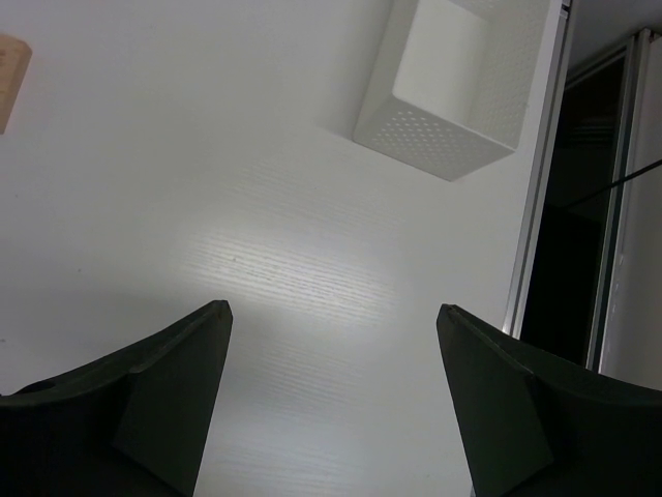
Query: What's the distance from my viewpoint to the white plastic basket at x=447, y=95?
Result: 44.0 cm
